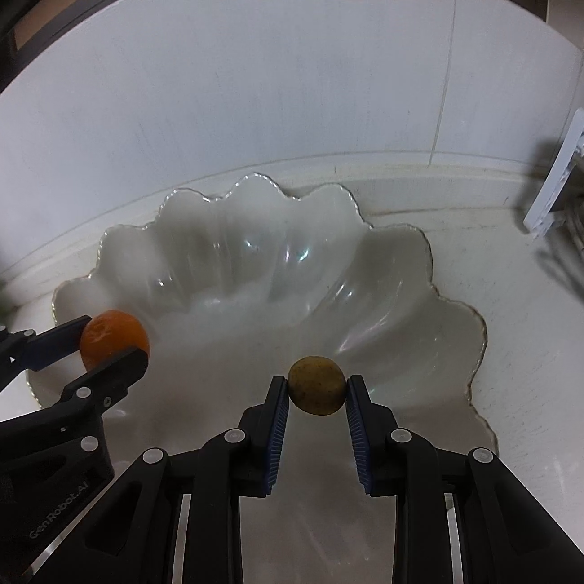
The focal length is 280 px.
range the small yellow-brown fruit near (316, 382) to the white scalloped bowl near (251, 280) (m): 0.116
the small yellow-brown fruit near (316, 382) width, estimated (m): 0.023
